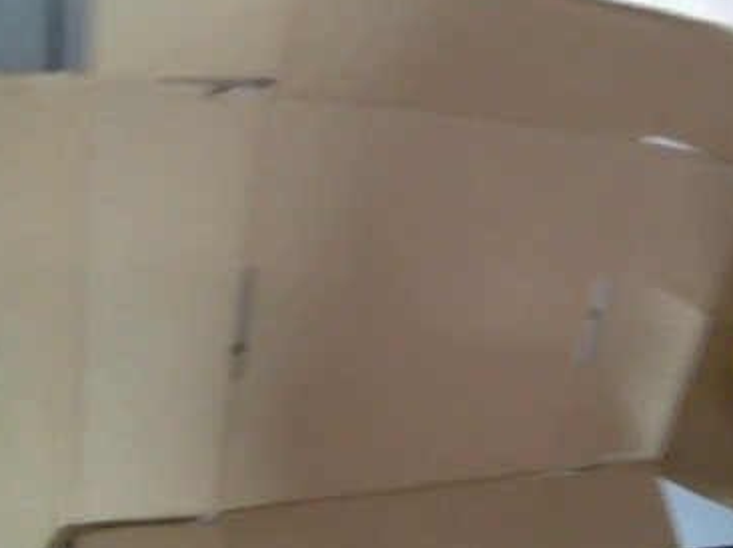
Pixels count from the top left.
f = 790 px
Quick check: how far is the surface at (107, 345) from the surface at (177, 511) in cm? Just the number. 7.3
The surface at (107, 345) or the surface at (227, 491), farther from camera? surface at (227, 491)
Depth estimate for the surface at (715, 497), please. (Unit: cm) Just the number. 34.8
Tell me the distance between the surface at (715, 497) and the surface at (305, 191). (Unit: cm) Just the number. 24.6
Can you tell how far the surface at (305, 191) is from the camera in cm? Just the number. 24.1
How far away does the surface at (193, 327) sit from the point where this was shot in cm? Just the number. 24.4
Please tell me the depth of the surface at (473, 139) as seen from the camera. (Unit: cm) Just the number. 25.6
